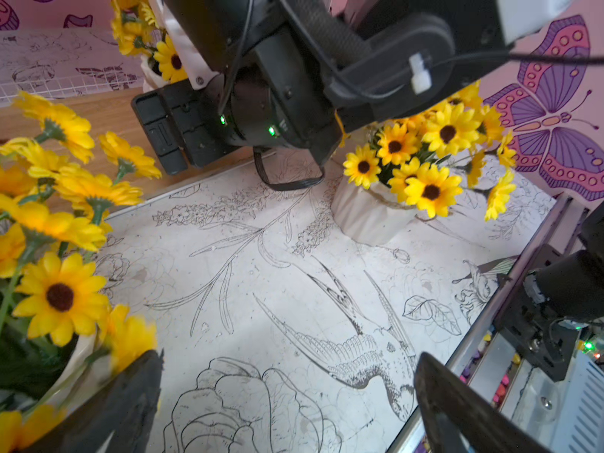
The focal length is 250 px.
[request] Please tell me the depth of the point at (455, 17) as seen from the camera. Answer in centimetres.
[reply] About 11.1 cm.
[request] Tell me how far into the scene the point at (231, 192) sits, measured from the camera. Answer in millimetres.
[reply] About 310 mm.
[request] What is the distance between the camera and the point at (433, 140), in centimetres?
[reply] About 19.8 cm.
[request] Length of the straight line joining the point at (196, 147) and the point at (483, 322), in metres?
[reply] About 0.354 m.
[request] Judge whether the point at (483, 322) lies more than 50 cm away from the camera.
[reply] No.
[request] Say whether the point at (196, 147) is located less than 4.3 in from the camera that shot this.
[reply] No.
